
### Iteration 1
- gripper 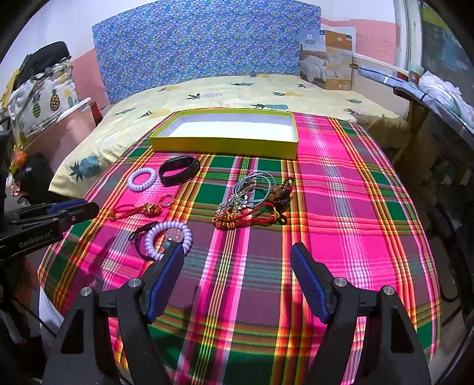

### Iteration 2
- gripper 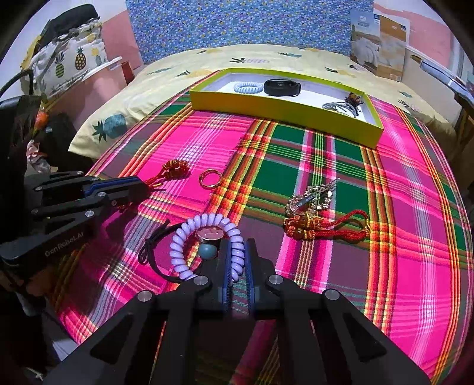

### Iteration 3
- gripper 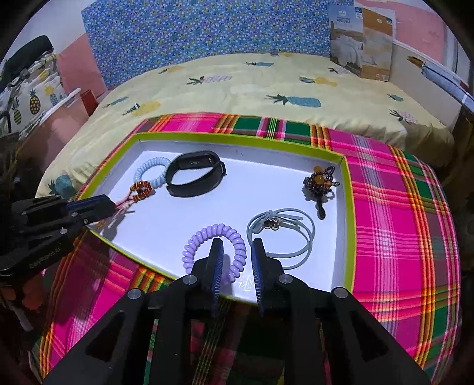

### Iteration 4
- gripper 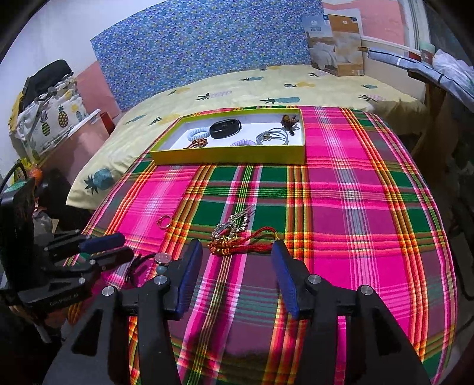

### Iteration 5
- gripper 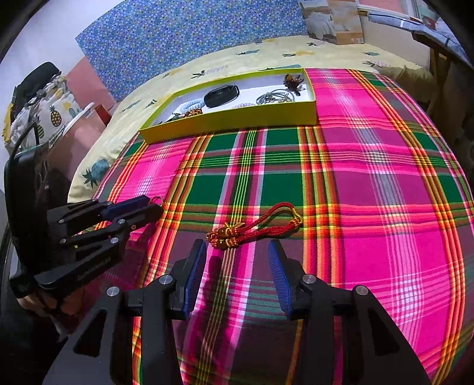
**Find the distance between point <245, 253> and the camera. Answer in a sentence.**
Relative to the camera, point <245, 253> sits at a depth of 5 in.

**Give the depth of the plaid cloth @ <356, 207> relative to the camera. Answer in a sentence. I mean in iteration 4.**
The distance between the camera and the plaid cloth @ <356, 207> comes out to 7 in.

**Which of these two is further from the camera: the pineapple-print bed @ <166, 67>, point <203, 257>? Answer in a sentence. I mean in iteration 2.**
Between point <203, 257> and the pineapple-print bed @ <166, 67>, the one that lies farther from the camera is the pineapple-print bed @ <166, 67>.

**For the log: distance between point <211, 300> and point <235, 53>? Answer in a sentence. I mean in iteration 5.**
Measured point to point, point <211, 300> and point <235, 53> are 53 in apart.

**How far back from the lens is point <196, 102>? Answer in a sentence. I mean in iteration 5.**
Looking through the camera, point <196, 102> is about 13 in away.

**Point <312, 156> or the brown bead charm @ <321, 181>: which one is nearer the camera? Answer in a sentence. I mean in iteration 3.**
Checking point <312, 156> against the brown bead charm @ <321, 181>, the one with less depth is the brown bead charm @ <321, 181>.

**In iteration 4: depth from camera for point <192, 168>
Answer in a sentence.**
Relative to the camera, point <192, 168> sits at a depth of 12 in.

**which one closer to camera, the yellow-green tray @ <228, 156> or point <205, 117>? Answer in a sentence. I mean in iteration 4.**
Between the yellow-green tray @ <228, 156> and point <205, 117>, the one that comes first in depth is the yellow-green tray @ <228, 156>.

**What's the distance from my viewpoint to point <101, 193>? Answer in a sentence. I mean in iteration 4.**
The distance from the camera to point <101, 193> is 24 in.

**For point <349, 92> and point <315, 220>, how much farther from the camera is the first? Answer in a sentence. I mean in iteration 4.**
Point <349, 92> sits deeper in the scene than point <315, 220>, by 19 in.

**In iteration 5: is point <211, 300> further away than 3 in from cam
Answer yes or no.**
yes

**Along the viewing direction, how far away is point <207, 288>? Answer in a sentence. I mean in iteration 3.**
The depth of point <207, 288> is 3 in.

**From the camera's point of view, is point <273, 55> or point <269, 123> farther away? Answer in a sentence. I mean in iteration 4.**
Between point <269, 123> and point <273, 55>, the one lying at greater depth is point <273, 55>.

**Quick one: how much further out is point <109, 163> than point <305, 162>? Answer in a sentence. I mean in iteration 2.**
The distance from the camera to point <109, 163> minus the distance to point <305, 162> comes out to 1 in.

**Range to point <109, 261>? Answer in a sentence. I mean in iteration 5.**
The distance between the lens and point <109, 261> is 4 in.

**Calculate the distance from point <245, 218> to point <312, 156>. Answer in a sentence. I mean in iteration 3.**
Between point <245, 218> and point <312, 156>, the distance is 4 in.

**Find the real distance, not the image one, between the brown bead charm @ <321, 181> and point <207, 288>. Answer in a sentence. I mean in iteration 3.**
A string stretched from the brown bead charm @ <321, 181> to point <207, 288> would measure 5 in.

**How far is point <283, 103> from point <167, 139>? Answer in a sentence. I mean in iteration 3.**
The distance separating point <283, 103> and point <167, 139> is roughly 15 in.

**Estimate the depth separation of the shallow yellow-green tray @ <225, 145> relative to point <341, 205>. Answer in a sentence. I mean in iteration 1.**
Along the optical axis, the shallow yellow-green tray @ <225, 145> is offset behind point <341, 205> by 3 in.

